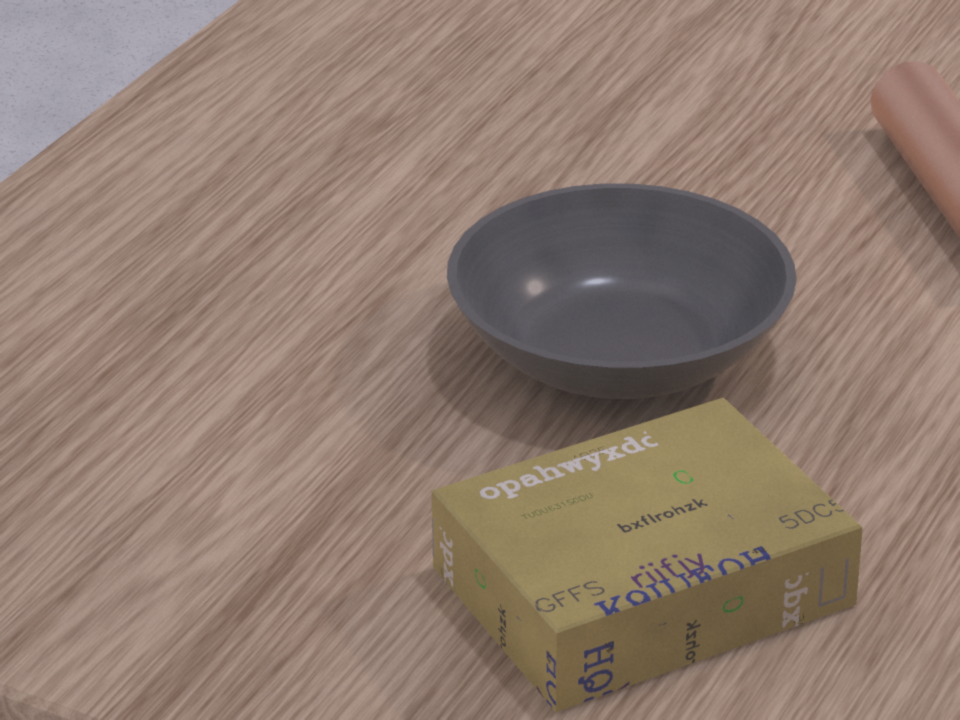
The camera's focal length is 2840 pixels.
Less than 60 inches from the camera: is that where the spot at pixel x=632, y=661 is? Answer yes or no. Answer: Yes.
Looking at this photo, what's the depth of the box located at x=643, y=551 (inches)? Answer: 29.3
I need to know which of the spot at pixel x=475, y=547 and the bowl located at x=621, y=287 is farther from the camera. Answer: bowl located at x=621, y=287
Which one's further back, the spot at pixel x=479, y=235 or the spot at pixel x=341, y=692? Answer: spot at pixel x=479, y=235
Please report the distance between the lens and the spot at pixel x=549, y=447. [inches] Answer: 32.8
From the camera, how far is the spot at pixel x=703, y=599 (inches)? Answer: 29.1
